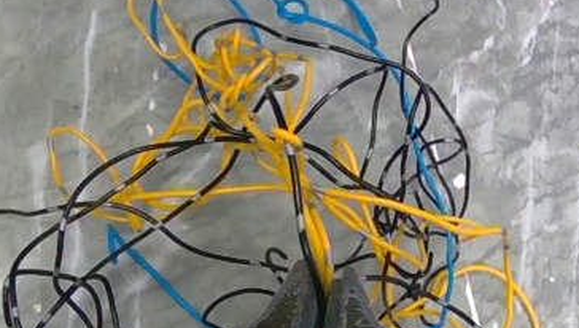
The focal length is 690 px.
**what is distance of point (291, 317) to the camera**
10.8 centimetres

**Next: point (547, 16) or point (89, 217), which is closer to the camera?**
Point (89, 217)

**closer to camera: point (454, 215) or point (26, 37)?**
Point (26, 37)

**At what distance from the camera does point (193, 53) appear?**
24.9 centimetres

